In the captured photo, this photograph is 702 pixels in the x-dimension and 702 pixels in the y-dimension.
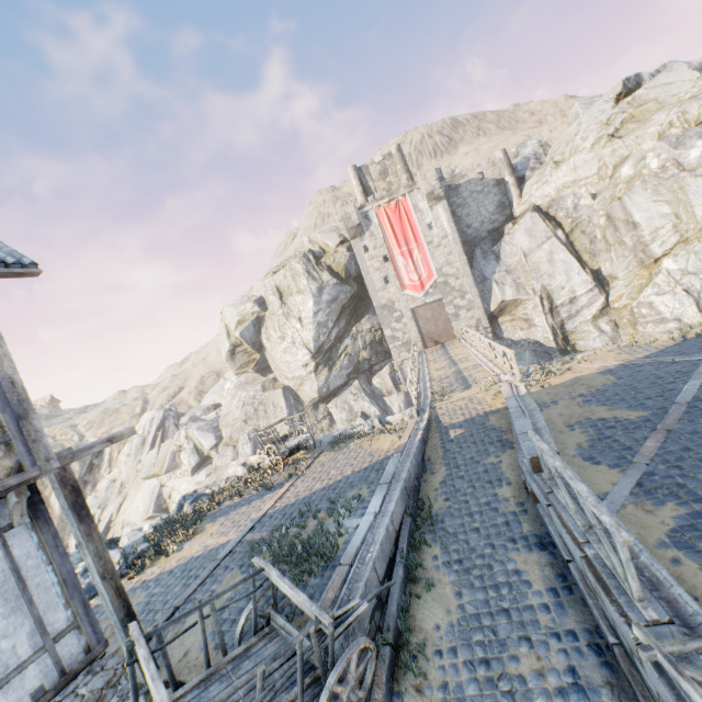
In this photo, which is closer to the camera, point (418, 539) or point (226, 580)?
point (226, 580)

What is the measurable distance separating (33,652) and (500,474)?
9946mm

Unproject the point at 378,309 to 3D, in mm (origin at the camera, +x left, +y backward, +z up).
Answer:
(-2617, -32844, 3849)

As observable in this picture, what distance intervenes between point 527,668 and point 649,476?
12.8ft

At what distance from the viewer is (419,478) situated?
1074cm

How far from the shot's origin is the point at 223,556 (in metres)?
9.03

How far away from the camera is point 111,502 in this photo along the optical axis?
37375mm

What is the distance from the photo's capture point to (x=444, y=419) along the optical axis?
44.8 ft

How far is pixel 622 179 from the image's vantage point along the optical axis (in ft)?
81.8

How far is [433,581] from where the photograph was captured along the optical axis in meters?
7.47

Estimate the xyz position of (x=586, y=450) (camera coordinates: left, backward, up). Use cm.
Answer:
(-529, -789, -223)

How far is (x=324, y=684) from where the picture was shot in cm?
438

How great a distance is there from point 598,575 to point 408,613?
3.93 metres

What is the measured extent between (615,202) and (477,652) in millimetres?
29455

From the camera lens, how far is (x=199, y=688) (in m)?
4.45

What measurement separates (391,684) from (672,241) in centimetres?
2738

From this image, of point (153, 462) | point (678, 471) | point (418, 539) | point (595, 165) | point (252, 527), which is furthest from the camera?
point (153, 462)

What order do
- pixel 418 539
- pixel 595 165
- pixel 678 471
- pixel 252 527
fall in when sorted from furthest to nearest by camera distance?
pixel 595 165 > pixel 252 527 > pixel 418 539 > pixel 678 471

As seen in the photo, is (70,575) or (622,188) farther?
(622,188)

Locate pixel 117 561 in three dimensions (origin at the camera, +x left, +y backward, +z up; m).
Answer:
(6.86, -10.34, -6.19)

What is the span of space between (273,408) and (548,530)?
31.0 meters

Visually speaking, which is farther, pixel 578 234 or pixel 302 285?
pixel 302 285

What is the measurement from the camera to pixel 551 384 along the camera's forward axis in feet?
40.9
